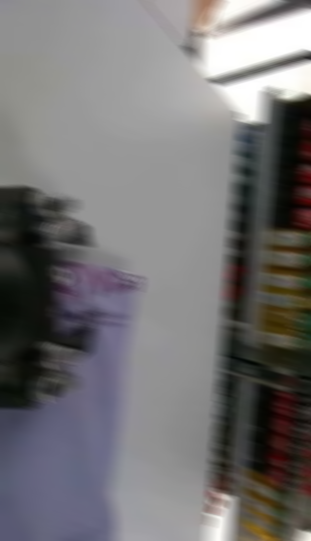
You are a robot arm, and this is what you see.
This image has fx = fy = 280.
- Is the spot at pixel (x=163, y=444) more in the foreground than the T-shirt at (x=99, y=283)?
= no
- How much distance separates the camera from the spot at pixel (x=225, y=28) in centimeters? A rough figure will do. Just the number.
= 158
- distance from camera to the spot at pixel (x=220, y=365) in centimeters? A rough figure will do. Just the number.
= 55
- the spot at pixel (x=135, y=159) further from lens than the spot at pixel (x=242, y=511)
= no
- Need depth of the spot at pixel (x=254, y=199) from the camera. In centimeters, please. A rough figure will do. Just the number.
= 117
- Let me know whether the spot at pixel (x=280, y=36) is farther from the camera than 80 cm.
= yes
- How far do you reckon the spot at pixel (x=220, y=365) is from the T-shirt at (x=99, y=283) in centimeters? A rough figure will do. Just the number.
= 40
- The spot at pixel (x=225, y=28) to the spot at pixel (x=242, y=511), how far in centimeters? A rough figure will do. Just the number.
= 244
